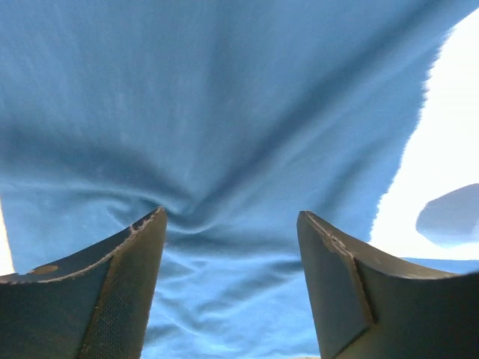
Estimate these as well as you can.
claw tip to the blue fabric at (238, 115) distance ... 6 centimetres
